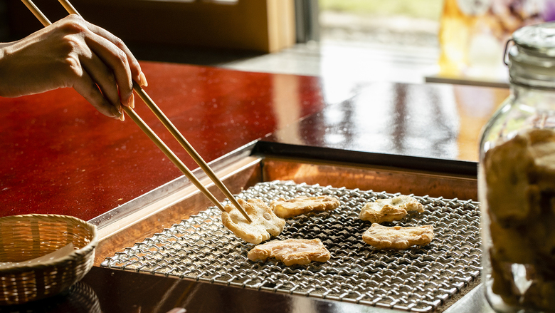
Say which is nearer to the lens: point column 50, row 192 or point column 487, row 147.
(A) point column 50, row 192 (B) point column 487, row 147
(B)
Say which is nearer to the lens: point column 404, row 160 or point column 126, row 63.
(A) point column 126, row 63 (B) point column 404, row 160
(A)
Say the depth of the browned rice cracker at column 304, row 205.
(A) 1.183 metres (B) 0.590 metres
(A)
